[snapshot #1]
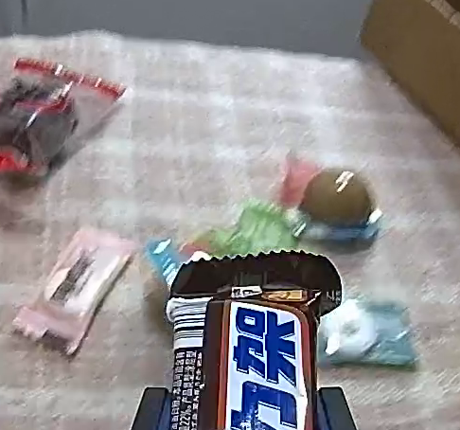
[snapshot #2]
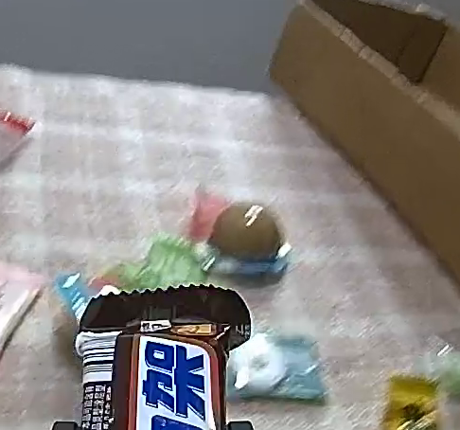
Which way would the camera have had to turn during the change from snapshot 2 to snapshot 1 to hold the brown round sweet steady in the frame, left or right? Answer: Right.
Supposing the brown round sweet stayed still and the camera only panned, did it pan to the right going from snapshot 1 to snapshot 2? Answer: Yes.
